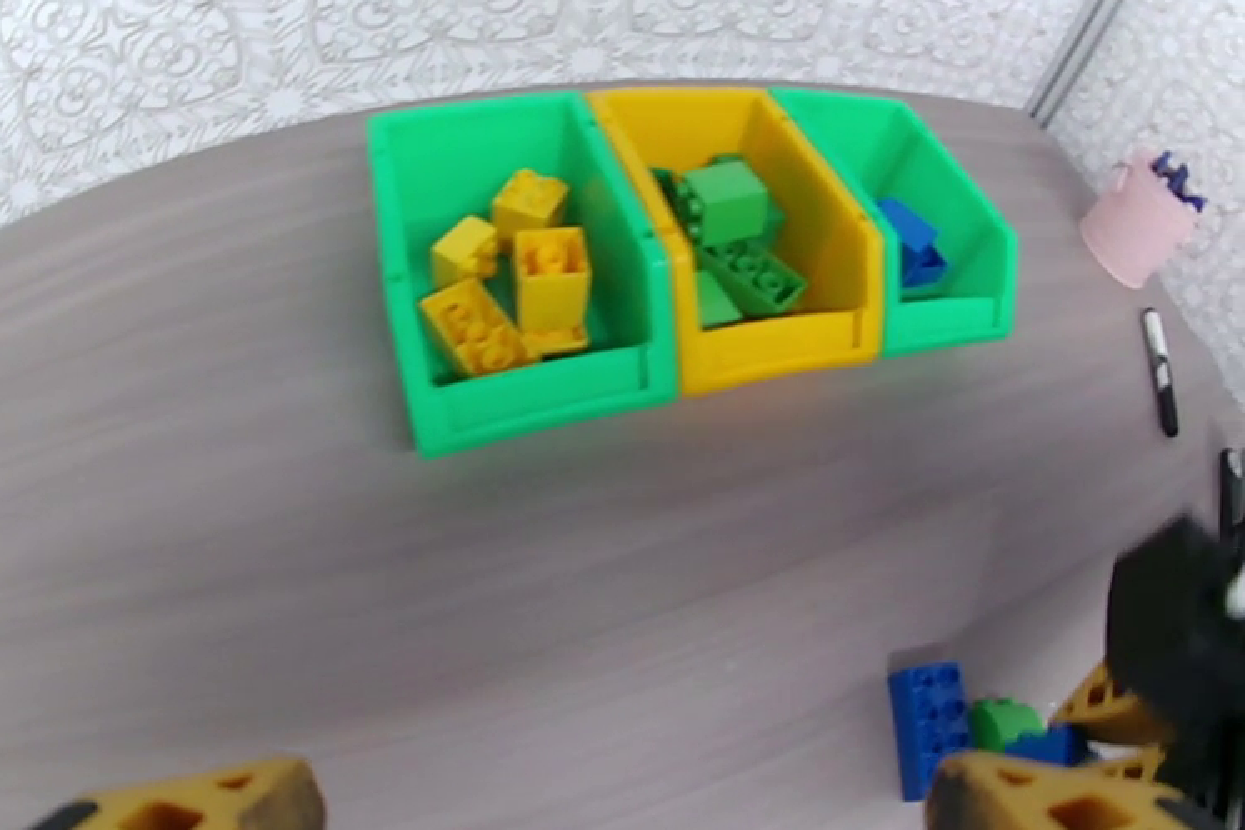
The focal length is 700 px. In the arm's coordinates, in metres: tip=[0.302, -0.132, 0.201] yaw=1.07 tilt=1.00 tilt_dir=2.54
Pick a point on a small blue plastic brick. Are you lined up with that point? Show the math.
Small blue plastic brick: at (927, 695)
Going straight down, the gripper lands at: (534, 822)
Gap right in the image ≈ 0.174 m
Gap up in the image ≈ 0.049 m
Image right, in the arm's axes = (cos(yaw), sin(yaw)) = (cos(1.07), sin(1.07)) = (0.480, 0.877)
Image up, in the arm's axes = (-sin(yaw), cos(yaw)) = (-0.877, 0.480)
Move = gap right · image right + gap up · image up = 0.174 · (0.480, 0.877) + 0.049 · (-0.877, 0.480) = (0.041, 0.176) m
New position = tip + move = (0.302, -0.132) + (0.041, 0.176) = (0.343, 0.044) m
Length of the move = √(0.041² + 0.176²) = 0.181 m
Lined up (within 0.02 m)? 0.181 ≥ 0.02, so no
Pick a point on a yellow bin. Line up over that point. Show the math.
Yellow bin: at (672, 129)
Going straight down, the gripper lands at: (534, 822)
Gap right in the image ≈ 0.056 m
Gap up in the image ≈ 0.365 m
Image right, in the arm's axes = (cos(yaw), sin(yaw)) = (cos(1.07), sin(1.07)) = (0.480, 0.877)
Image up, in the arm's axes = (-sin(yaw), cos(yaw)) = (-0.877, 0.480)
Move = gap right · image right + gap up · image up = 0.056 · (0.480, 0.877) + 0.365 · (-0.877, 0.480) = (-0.293, 0.224) m
New position = tip + move = (0.302, -0.132) + (-0.293, 0.224) = (0.009, 0.092) m
Length of the move = √((-0.293)² + 0.224²) = 0.369 m
Lined up to begin with (within 0.02 m)? 0.369 ≥ 0.02, so no
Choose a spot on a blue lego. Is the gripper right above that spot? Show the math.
Blue lego: at (1062, 744)
Going straight down, the gripper lands at: (534, 822)
Gap right in the image ≈ 0.188 m
Gap up in the image ≈ 0.009 m
Image right, in the arm's axes = (cos(yaw), sin(yaw)) = (cos(1.07), sin(1.07)) = (0.480, 0.877)
Image up, in the arm's axes = (-sin(yaw), cos(yaw)) = (-0.877, 0.480)
Move = gap right · image right + gap up · image up = 0.188 · (0.480, 0.877) + 0.009 · (-0.877, 0.480) = (0.082, 0.169) m
New position = tip + move = (0.302, -0.132) + (0.082, 0.169) = (0.384, 0.037) m
Length of the move = √(0.082² + 0.169²) = 0.188 m
Lined up (within 0.02 m)? 0.188 ≥ 0.02, so no
